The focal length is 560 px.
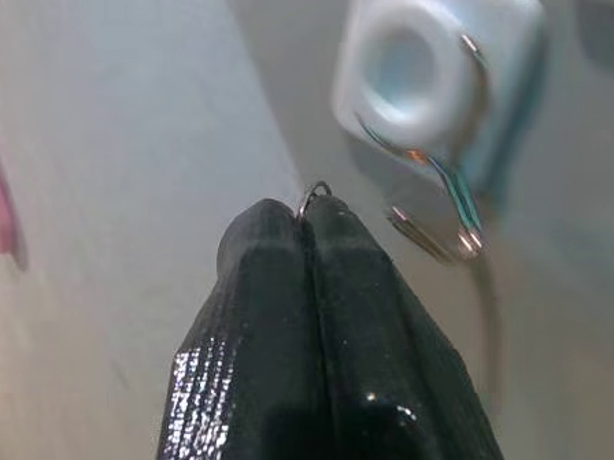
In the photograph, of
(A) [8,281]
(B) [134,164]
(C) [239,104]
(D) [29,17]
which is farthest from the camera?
(A) [8,281]

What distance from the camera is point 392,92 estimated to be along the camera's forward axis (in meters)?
0.107

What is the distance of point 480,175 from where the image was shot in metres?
0.105

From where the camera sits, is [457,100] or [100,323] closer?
[457,100]

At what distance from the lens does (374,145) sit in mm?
122

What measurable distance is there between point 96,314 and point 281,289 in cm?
26.9

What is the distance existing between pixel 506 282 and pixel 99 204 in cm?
21.0

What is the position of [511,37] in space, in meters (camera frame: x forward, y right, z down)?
(0.090, 0.033, -0.031)

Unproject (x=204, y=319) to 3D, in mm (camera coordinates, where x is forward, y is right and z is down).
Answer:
(68, -13, 11)

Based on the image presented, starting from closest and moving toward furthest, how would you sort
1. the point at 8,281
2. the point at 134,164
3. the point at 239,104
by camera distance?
1. the point at 239,104
2. the point at 134,164
3. the point at 8,281

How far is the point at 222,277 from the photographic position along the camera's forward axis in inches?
2.90

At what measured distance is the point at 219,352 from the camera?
0.062 meters

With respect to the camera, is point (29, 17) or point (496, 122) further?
point (29, 17)

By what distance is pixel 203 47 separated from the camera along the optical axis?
166 millimetres

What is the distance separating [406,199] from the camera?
12.0 cm

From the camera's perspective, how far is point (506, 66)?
9.2 cm

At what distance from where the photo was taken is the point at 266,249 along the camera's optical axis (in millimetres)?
75

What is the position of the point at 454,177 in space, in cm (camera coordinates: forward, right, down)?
(10.7, 2.8, -1.0)

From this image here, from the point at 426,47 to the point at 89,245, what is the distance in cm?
24.1

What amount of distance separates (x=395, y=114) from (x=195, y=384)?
68 mm

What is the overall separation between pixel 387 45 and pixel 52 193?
0.276m

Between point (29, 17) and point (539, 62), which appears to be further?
point (29, 17)

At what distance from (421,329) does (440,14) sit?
0.190 ft
